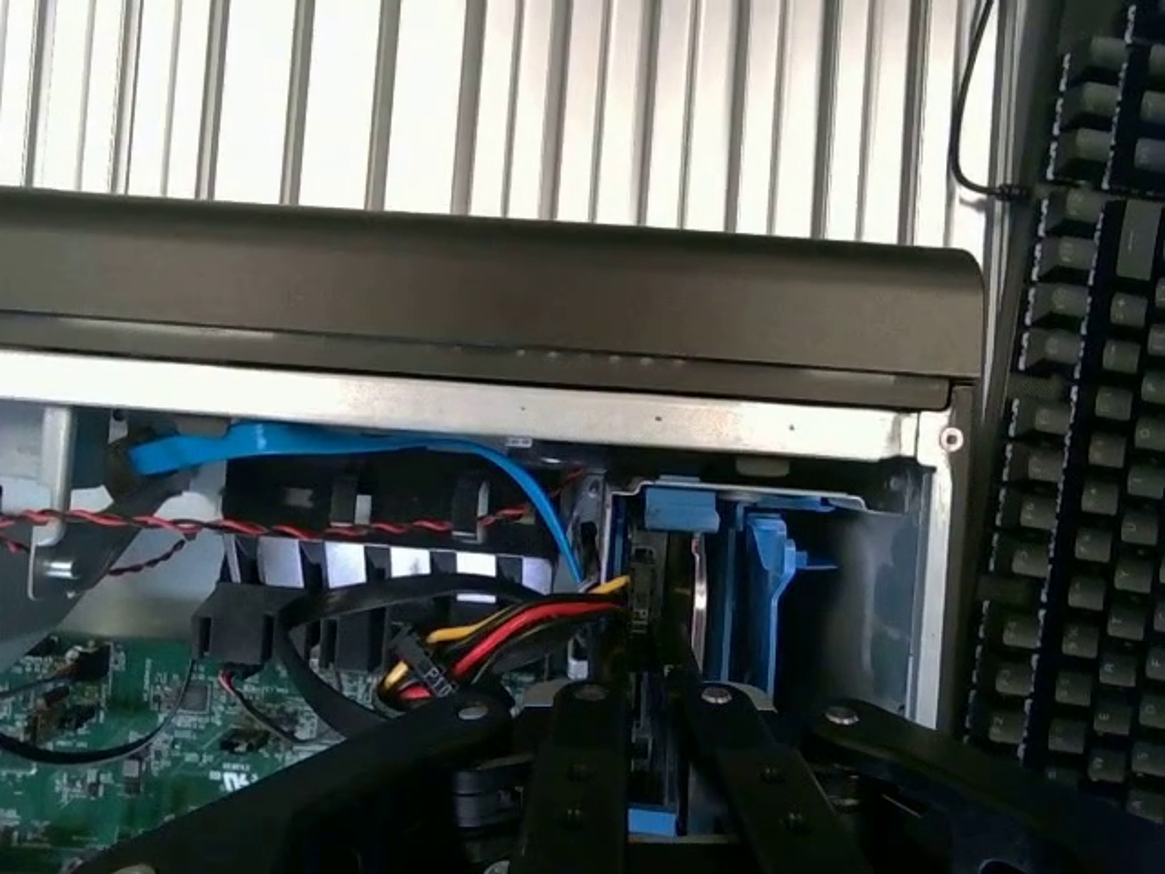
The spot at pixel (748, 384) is 6.7 inches above the table.
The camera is 12.6 inches above the table.
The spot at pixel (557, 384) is 6.6 inches above the table.
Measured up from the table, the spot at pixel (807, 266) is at 6.7 inches.
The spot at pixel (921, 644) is 6.5 inches above the table.
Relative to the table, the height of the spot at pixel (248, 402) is 6.6 inches.
